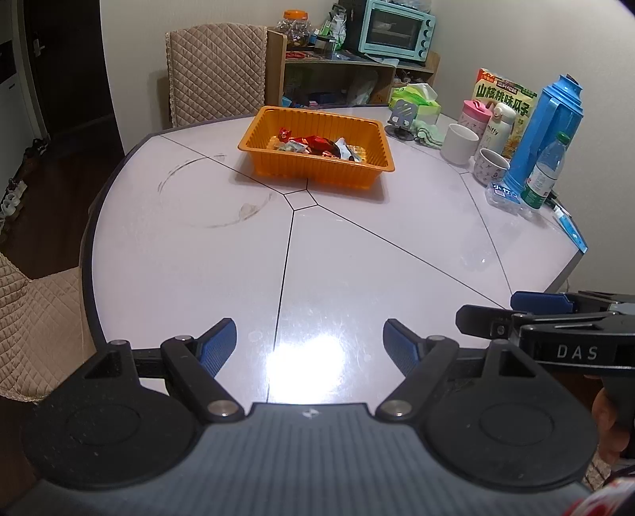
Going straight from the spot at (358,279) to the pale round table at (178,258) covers 0.261 m.
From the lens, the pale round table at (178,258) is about 0.401 m away.
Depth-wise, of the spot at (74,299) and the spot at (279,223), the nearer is the spot at (279,223).
